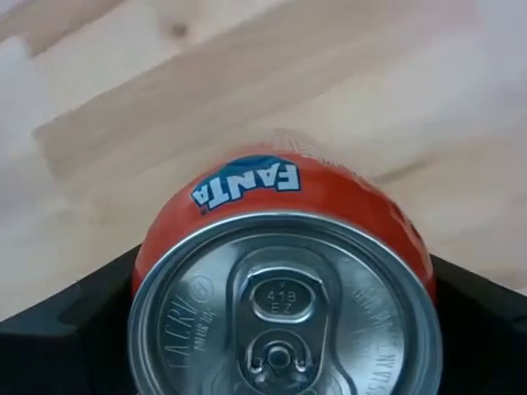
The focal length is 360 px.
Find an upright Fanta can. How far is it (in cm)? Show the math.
Location: (279, 219)
Edge pixels: (133, 273), (433, 273)
Size in the image = 433 − 133 = 300 px
Actual size ≈ 5.9 cm
Depth = focal length × actual size / size in the image = 360 × 5.9 / 300 = 7.1 cm
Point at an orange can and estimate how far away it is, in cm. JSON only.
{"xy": [282, 288], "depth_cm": 6.7}
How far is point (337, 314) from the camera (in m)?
0.068
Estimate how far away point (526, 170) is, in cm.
16.9
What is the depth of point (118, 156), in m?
0.184
